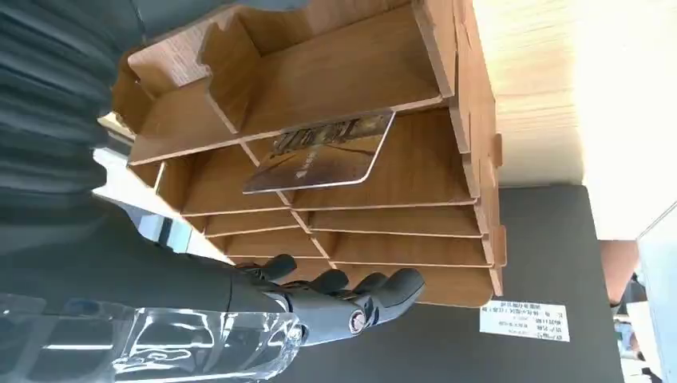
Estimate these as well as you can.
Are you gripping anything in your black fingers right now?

No, I don't appear to be gripping anything in my fingers.

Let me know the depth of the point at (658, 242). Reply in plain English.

The camera is 0.44 metres from the point at (658, 242).

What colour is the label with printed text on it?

White

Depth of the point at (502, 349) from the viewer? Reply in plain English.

The depth is 0.28 metres.

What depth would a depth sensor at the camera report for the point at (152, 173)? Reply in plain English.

Somewhere near 0.24 metres.

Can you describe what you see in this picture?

A black robotic hand with a clear plastic piece beside it is near a wooden organizer with several compartments, with a brown patterned card at the organizer and a white printed label on a dark grey surface nearby.

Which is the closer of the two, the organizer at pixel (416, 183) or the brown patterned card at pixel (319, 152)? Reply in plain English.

That would be the brown patterned card.

